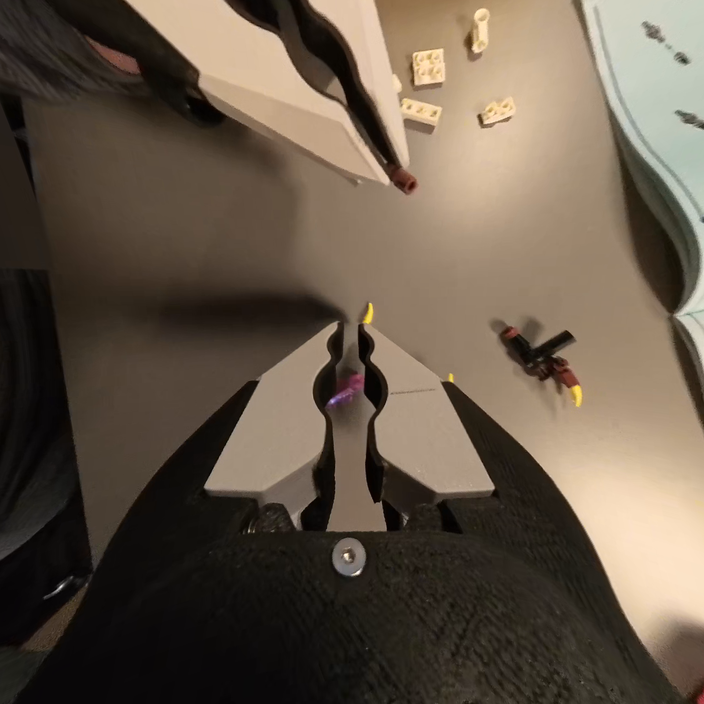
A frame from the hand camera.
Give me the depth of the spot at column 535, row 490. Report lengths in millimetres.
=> 64 mm.
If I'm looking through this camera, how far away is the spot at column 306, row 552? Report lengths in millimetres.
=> 51 mm.
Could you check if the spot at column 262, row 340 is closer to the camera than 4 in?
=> No.
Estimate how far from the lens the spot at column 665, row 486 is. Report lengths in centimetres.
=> 14.8 cm.
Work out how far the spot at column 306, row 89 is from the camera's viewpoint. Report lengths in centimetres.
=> 8.9 cm.
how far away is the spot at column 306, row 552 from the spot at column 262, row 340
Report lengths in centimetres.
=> 12.8 cm.
